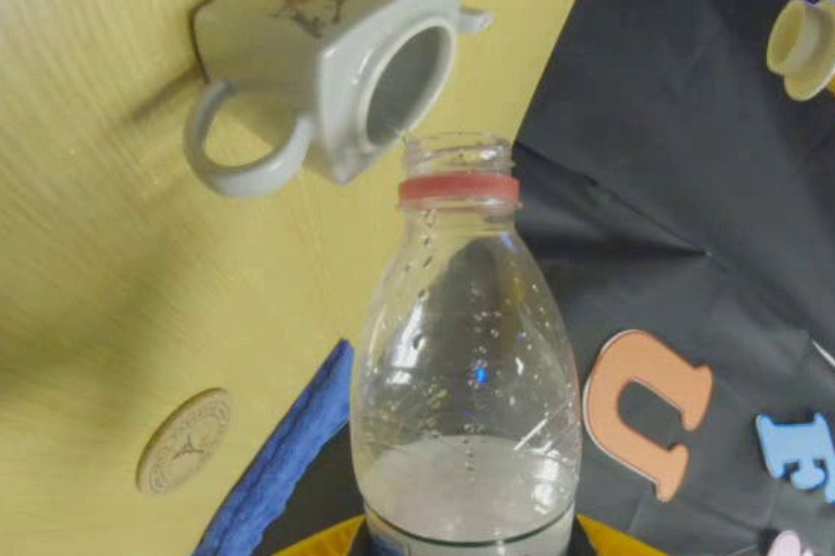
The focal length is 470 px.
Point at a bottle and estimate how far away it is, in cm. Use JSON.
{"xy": [467, 412], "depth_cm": 9.9}
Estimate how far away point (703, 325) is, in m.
1.059
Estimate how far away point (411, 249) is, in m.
0.109
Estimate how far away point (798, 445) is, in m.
1.060
